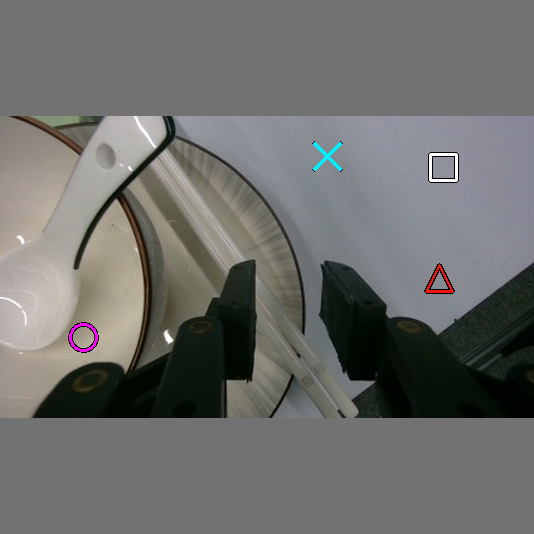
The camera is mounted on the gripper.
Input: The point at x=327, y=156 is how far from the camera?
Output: about 16 centimetres
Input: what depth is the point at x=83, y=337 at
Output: about 14 centimetres
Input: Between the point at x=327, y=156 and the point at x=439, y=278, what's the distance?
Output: about 11 centimetres
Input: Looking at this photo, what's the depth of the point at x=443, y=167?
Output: about 17 centimetres
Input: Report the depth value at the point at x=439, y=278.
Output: about 17 centimetres
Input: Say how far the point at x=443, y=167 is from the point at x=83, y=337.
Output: about 23 centimetres
